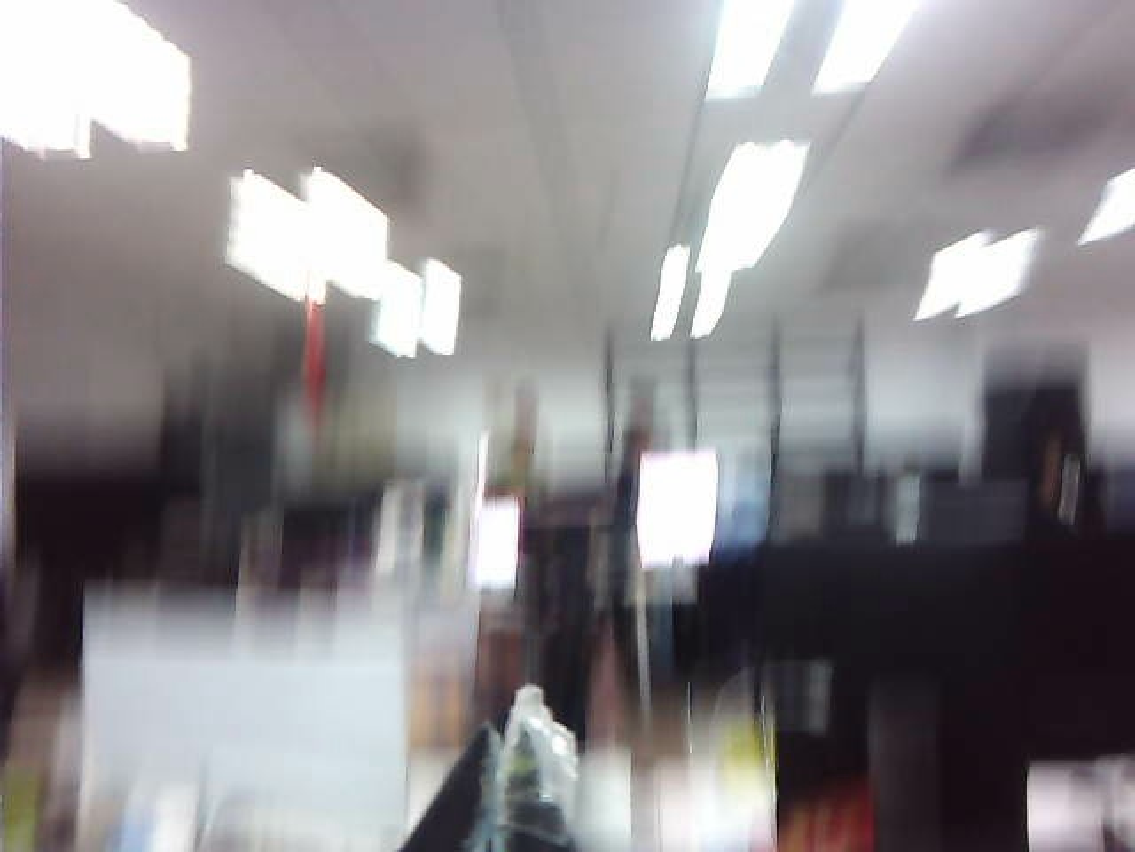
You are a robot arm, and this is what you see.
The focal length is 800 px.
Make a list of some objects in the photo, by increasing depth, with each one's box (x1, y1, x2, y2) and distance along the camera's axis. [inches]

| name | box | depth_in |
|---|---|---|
| fluorescent ceiling light | [697, 140, 809, 272] | 142.9 |
| fluorescent ceiling light | [227, 170, 310, 302] | 152.8 |
| fluorescent ceiling light | [305, 167, 388, 300] | 153.8 |
| fluorescent ceiling light | [651, 245, 690, 341] | 182.6 |
| fluorescent ceiling light | [637, 451, 718, 570] | 188.4 |
| red hanging strip | [303, 298, 326, 431] | 198.6 |

